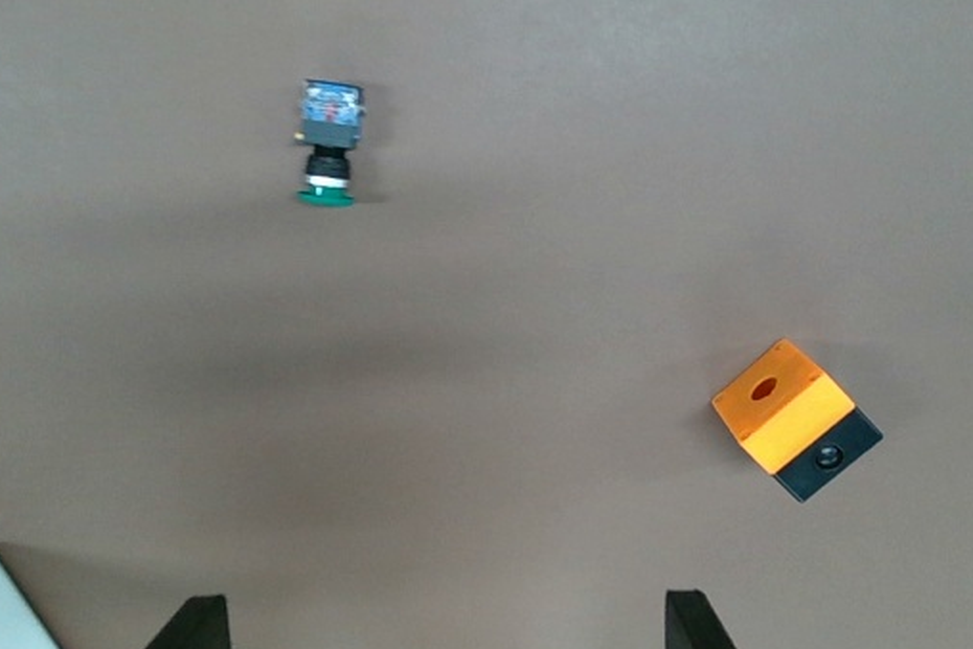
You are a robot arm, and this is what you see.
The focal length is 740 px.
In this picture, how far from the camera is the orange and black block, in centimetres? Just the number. 47.9
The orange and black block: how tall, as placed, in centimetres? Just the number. 7.6
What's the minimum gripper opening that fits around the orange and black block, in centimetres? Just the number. 9.1
